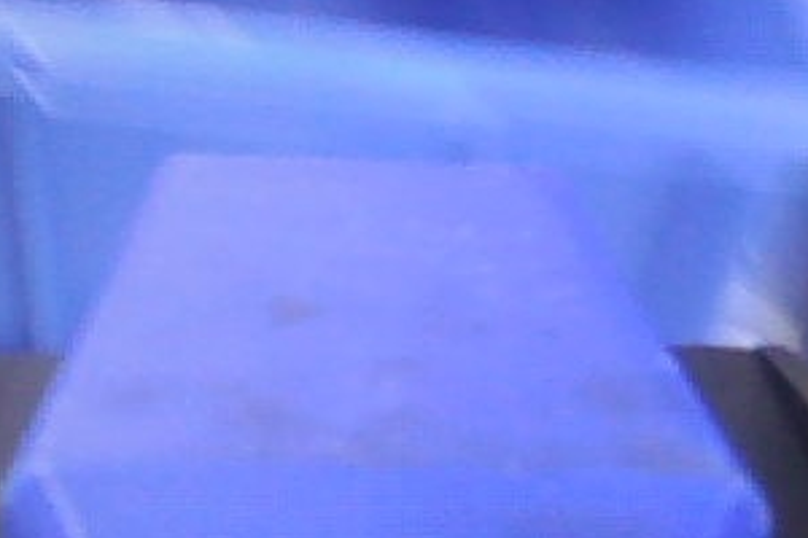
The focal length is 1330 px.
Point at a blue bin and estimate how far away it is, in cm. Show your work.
Location: (367, 493)
Endpoints: (17, 464), (736, 464)
Size in the image = 736 - 17 = 719 px
Physical size ≈ 4.0 cm
Depth = focal length * physical size / size in the image = 1330 * 4.0 / 719 = 7.4 cm
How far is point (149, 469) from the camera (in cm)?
7.2
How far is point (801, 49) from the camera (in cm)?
40.9
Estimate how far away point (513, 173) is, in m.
0.121
